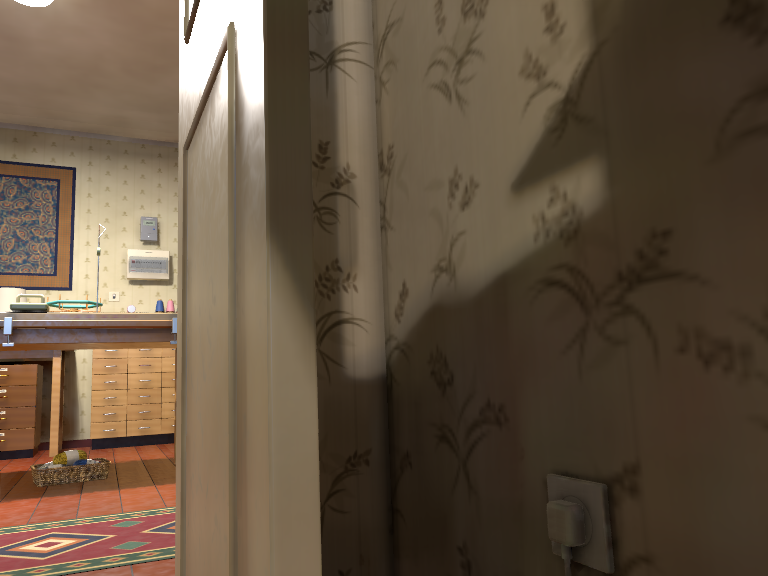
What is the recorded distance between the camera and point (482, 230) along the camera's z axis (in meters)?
0.811

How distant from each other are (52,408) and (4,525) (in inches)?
88.04

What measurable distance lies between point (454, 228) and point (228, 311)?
44.0cm

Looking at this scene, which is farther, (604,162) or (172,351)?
(172,351)

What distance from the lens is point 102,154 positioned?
16.316 feet

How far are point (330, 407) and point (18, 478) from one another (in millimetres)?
2885

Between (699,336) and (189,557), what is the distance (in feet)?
2.025

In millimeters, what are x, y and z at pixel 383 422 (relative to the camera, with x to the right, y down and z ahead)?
(-1, 235, 1061)

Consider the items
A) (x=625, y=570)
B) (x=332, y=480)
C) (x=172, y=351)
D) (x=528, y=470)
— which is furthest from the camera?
(x=172, y=351)

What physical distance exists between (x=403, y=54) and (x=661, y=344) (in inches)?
27.78

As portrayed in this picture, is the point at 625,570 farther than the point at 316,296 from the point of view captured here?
No

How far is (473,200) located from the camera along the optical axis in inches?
32.79

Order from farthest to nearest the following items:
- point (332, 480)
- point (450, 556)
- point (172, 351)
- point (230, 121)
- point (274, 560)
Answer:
point (172, 351), point (332, 480), point (450, 556), point (230, 121), point (274, 560)

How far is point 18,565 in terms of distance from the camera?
1.582 meters

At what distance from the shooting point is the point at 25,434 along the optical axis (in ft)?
13.159

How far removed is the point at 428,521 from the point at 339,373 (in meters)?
0.279

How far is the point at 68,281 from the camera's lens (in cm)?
472.5

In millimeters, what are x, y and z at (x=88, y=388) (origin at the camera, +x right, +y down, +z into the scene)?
(-2282, 776, 4684)

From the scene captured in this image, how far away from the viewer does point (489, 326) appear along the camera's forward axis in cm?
79.1

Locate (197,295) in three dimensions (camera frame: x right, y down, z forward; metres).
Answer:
(-0.223, 0.009, 0.726)

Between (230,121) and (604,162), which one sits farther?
(604,162)

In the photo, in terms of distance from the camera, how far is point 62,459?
116.61 inches

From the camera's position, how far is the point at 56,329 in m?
2.814
